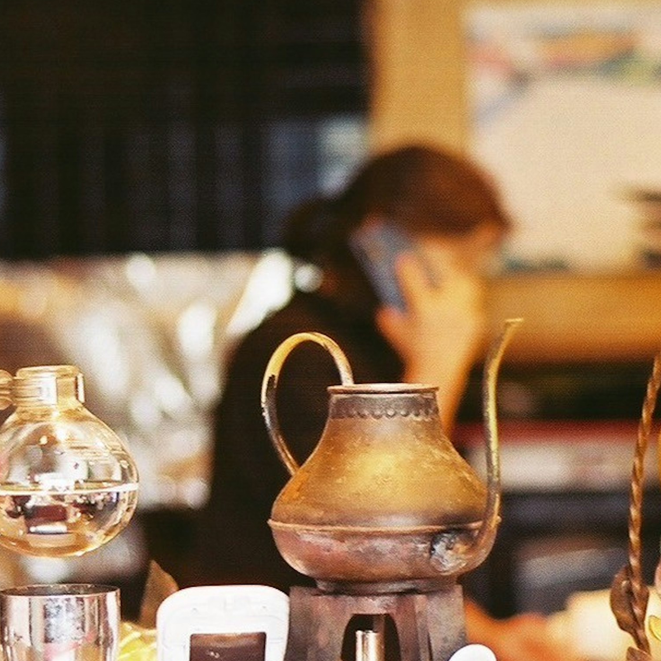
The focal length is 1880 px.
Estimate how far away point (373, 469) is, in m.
1.438
